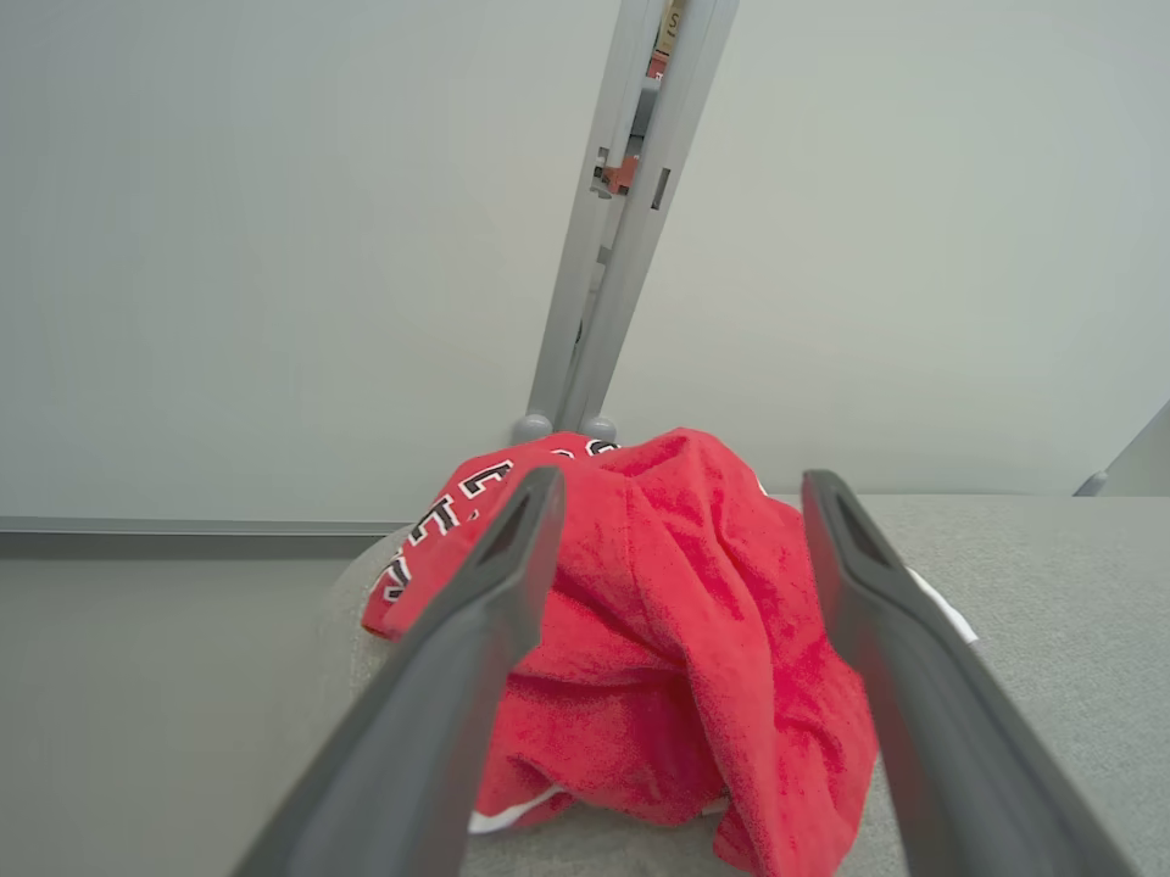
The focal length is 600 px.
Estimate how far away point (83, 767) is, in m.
0.441
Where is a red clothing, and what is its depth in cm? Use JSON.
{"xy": [673, 632], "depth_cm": 16.1}
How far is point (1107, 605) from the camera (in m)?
0.424
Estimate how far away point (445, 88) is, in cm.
42.0
